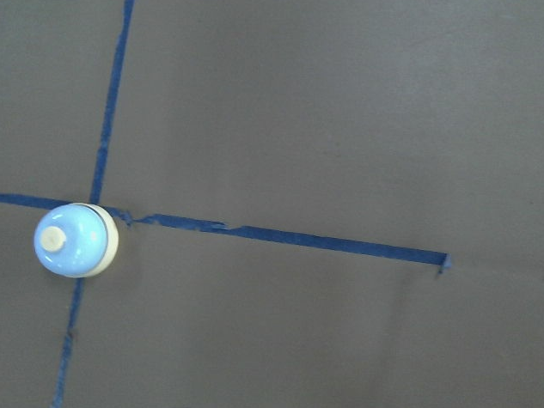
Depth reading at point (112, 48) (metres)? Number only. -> 0.379
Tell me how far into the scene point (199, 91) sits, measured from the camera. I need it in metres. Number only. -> 0.360
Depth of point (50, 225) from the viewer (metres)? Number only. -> 0.319
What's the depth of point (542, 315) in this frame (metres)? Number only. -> 0.296
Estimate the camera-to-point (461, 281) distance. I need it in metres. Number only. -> 0.307
